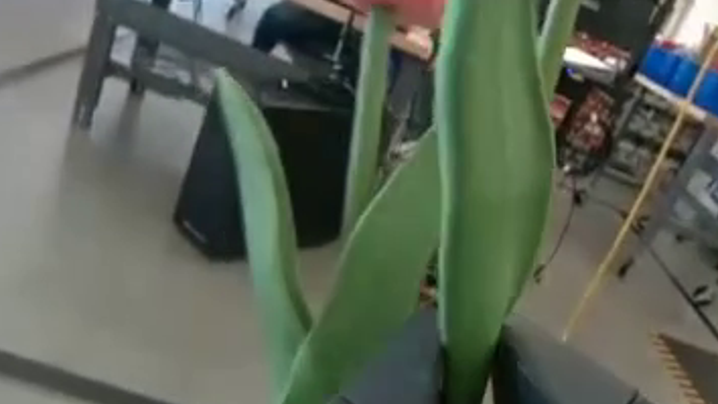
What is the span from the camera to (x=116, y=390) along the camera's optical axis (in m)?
1.516

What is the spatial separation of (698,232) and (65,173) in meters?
3.269

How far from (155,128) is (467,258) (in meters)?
2.949

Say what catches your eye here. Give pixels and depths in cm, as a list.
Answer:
- pink tulip [485, 179]: 9.2 cm

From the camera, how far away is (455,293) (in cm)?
9.4

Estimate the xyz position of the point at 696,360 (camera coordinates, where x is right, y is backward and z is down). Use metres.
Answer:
(1.544, -2.846, 0.721)

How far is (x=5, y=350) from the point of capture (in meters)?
1.512

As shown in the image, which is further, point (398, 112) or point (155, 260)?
point (398, 112)

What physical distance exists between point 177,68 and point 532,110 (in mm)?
2998

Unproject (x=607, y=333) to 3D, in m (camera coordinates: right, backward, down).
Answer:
(1.080, -2.751, 0.571)

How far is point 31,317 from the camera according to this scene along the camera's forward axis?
163.1cm

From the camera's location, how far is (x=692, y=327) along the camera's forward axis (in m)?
3.183

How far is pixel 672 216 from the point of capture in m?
3.760

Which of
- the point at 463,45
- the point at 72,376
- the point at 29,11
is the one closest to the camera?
the point at 463,45

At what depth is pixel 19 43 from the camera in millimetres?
3154

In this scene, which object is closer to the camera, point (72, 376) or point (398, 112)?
point (72, 376)

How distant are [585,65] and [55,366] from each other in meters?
2.127

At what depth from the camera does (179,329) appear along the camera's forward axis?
5.850ft
